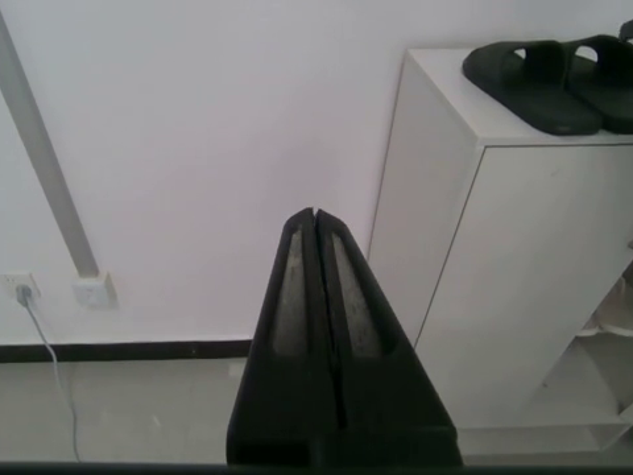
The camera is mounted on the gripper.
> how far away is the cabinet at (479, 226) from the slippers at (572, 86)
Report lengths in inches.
5.8 in
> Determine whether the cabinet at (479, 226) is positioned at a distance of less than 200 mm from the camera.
No
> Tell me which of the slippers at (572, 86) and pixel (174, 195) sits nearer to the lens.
The slippers at (572, 86)
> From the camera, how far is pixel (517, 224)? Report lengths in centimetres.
40.9 cm
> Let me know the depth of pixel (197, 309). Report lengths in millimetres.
758 mm
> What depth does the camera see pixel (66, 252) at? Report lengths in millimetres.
637 mm
